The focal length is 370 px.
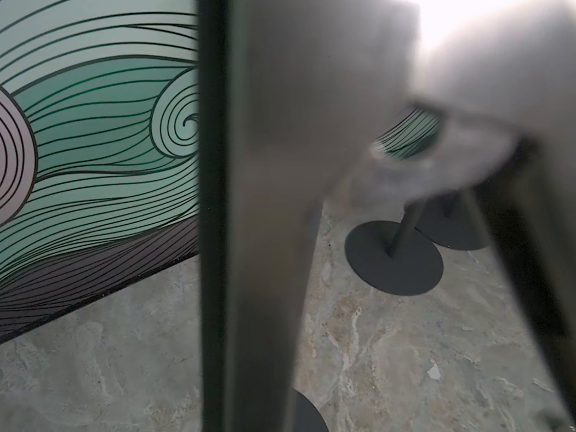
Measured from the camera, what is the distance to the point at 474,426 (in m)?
0.43

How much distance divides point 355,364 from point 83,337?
1.161 feet

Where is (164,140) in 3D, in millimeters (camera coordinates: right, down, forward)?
(-159, -88, 455)

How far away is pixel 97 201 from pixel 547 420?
577 mm

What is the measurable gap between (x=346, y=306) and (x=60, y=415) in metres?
0.39

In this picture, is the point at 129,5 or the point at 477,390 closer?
the point at 129,5

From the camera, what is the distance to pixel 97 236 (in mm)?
463

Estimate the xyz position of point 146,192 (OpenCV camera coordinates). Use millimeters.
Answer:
(-193, -29, 477)

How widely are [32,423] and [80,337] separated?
106 mm

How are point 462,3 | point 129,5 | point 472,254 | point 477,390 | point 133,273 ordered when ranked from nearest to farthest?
point 462,3, point 129,5, point 477,390, point 133,273, point 472,254

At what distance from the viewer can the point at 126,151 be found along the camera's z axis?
0.43 m

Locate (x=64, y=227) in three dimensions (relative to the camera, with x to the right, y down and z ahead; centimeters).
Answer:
(-28.2, 1.3, 42.7)

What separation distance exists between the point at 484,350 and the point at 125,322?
46.8 centimetres

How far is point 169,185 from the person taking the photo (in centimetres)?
49.2

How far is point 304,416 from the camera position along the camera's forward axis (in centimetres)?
41.4

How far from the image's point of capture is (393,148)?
0.158 feet

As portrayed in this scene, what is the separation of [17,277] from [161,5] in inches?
13.80

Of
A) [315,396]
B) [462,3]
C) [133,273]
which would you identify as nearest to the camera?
[462,3]

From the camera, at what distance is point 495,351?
1.660 feet

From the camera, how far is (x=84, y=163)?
0.40m

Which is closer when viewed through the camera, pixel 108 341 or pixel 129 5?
pixel 129 5

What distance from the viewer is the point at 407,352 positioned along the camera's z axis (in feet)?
1.61
